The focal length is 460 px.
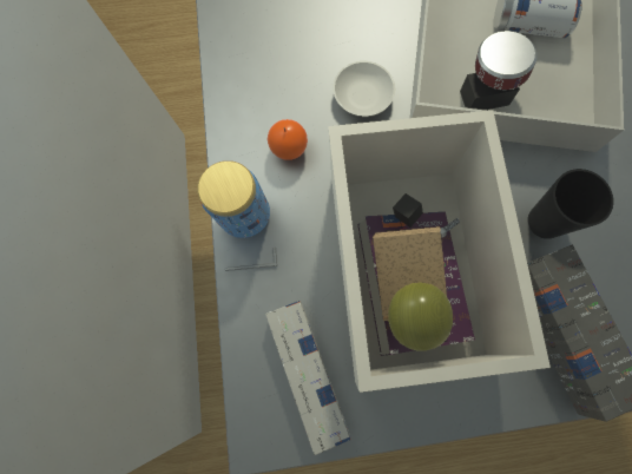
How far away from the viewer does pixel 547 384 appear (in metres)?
0.61

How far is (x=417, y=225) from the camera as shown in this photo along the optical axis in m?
0.63

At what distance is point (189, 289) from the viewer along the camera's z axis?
1309 mm

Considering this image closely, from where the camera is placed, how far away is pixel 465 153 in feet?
2.03

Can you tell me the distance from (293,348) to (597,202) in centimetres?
45.0

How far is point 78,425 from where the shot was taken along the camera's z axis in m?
0.71

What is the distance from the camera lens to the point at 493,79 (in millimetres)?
650

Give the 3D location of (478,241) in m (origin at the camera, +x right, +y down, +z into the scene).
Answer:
(0.220, 0.005, 0.607)

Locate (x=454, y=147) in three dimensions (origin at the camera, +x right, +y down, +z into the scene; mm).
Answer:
(186, -120, 601)

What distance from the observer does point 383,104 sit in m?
0.72

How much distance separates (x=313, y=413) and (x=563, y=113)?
59.6cm

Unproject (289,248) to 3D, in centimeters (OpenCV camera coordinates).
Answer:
(-3.8, 1.6, 68.4)

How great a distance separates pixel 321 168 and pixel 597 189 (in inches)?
15.34

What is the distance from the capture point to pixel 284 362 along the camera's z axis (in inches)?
23.94

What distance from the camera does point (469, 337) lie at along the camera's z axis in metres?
0.60
